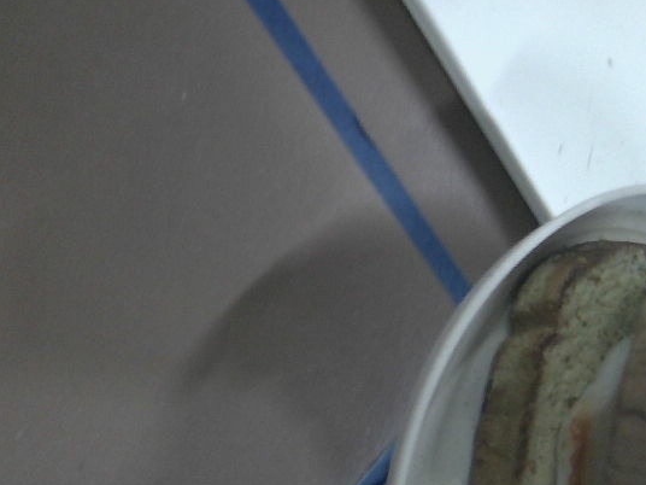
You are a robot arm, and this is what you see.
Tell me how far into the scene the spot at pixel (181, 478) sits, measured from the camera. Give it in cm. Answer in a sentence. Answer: The spot at pixel (181, 478) appears at a camera distance of 17.8 cm.
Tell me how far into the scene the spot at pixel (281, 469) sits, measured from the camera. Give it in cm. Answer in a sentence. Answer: The spot at pixel (281, 469) appears at a camera distance of 19.1 cm.
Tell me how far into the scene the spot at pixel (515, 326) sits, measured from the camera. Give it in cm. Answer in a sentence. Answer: The spot at pixel (515, 326) appears at a camera distance of 16.7 cm.
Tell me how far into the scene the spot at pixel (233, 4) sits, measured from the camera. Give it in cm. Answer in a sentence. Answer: The spot at pixel (233, 4) appears at a camera distance of 18.2 cm.
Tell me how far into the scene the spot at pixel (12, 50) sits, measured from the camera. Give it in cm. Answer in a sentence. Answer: The spot at pixel (12, 50) appears at a camera distance of 15.8 cm.
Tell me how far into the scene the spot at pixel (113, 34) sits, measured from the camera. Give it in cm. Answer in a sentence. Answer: The spot at pixel (113, 34) appears at a camera distance of 16.9 cm.
